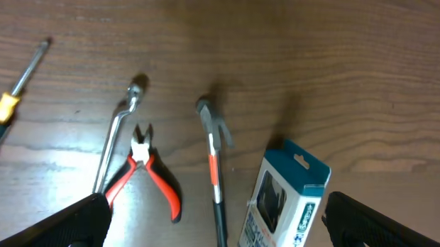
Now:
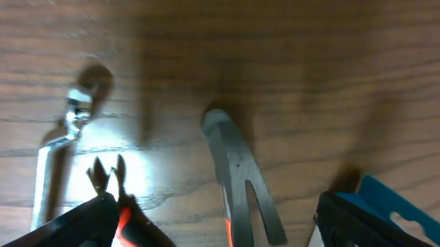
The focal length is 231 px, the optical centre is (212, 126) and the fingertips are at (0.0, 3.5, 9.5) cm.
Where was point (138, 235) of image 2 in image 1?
[158, 171]
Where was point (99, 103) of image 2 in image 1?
[144, 94]
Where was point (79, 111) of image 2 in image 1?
[136, 97]
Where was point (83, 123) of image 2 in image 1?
[138, 103]
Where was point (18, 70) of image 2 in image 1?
[102, 76]
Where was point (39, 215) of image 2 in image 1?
[104, 159]
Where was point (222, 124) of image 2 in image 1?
[207, 104]
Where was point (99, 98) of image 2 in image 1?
[144, 91]
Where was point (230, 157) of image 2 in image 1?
[212, 117]
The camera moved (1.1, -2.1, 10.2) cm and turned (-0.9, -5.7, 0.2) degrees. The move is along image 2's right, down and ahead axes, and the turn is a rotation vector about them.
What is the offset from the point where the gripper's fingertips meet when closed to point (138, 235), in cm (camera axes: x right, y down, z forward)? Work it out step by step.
In image 1: (158, 171)
Lens distortion: small
Without the rotation = (158, 171) rotated by (0.9, 5.7, -0.2) degrees = (182, 167)
Parallax in y = 167 − 235 = -68 px
Pixels from centre = 167 − 126 = 41 px
Depth = (focal length × move down − pixels from centre × move ahead) / parallax = (231 × (-2.1) − 41 × 10.2) / (-68) = (-485.1 − 418.2) / (-68) = -903.3 / (-68) = 13.3 cm
Right of the camera = (x − centre x) × depth / focal length = (138 − 212) × 13.3 / 231 = -4.3 cm
Down from the camera = (y − centre y) × depth / focal length = (235 − 126) × 13.3 / 231 = 6.3 cm
Offset = (right, down, depth) − fingertips = (-4.3, 6.3, 13.3) − (0.0, 3.5, 9.5) = (-4.3, 2.8, 3.8) cm
Between the fingers? no
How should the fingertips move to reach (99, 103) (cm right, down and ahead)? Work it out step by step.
In image 1: (144, 94)
Lens distortion: small
Without the rotation = (144, 94) rotated by (0.9, 5.7, -0.2) degrees = (168, 91)
Parallax in x = 168 − 99 = 69 px
Pixels from centre = 168 − 212 = -44 px
Depth = (focal length × move right − pixels from centre × move ahead) / parallax = (231 × 1.1 − (-44) × 10.2) / 69 = (254.1 − (-448.8)) / 69 = 702.9 / 69 = 10.2 cm
Right of the camera = (x − centre x) × depth / focal length = (99 − 212) × 10.2 / 231 = -5.0 cm
Down from the camera = (y − centre y) × depth / focal length = (103 − 126) × 10.2 / 231 = -1.0 cm
Offset = (right, down, depth) − fingertips = (-5.0, -1.0, 10.2) − (0.0, 3.5, 9.5) = (-5.0, -4.5, 0.7) cm
Between the fingers? no
